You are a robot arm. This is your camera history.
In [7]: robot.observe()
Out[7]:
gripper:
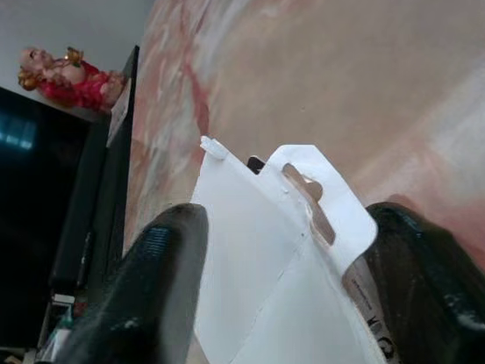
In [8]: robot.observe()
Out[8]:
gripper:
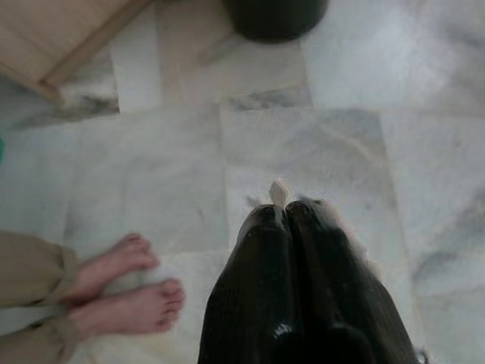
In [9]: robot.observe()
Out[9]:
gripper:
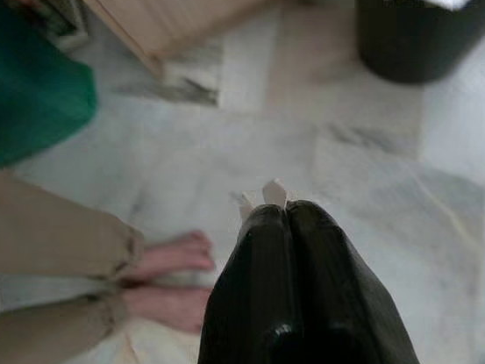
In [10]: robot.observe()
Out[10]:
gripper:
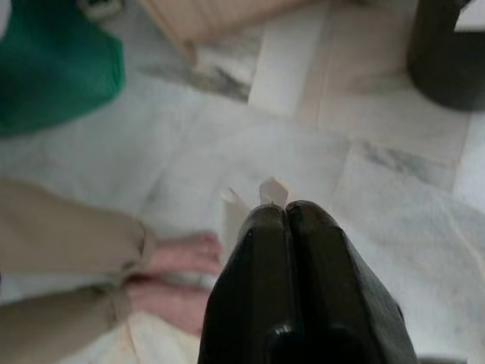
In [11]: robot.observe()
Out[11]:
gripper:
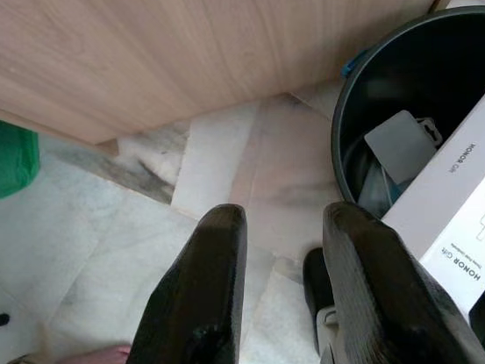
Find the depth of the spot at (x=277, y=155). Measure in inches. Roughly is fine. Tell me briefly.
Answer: Estimated at 27 inches.
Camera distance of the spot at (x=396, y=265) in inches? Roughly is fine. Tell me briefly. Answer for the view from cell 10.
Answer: About 25 inches.
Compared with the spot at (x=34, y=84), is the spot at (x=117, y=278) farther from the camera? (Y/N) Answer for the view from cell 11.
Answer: Y
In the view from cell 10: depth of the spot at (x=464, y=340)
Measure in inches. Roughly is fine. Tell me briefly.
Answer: 23 inches from the camera.
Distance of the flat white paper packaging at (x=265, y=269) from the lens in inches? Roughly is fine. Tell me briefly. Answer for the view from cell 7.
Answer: It's about 5 inches away.
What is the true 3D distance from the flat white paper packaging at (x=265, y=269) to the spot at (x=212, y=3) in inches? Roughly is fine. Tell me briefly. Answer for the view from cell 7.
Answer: I'd say 13 inches.
